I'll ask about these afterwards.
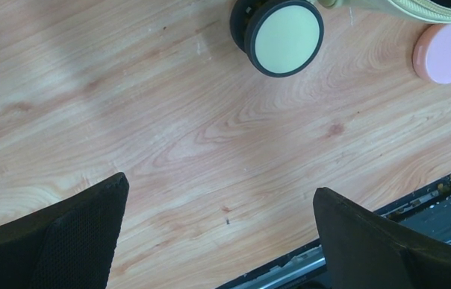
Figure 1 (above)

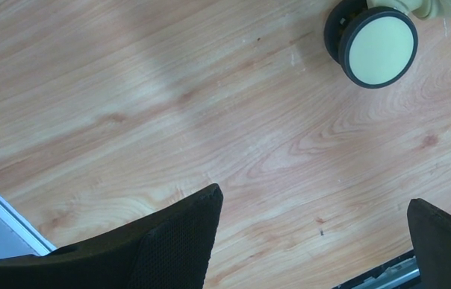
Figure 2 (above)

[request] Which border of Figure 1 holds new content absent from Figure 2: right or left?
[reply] Right
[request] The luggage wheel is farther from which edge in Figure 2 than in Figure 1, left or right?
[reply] Left
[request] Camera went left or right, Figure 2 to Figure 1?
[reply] Right
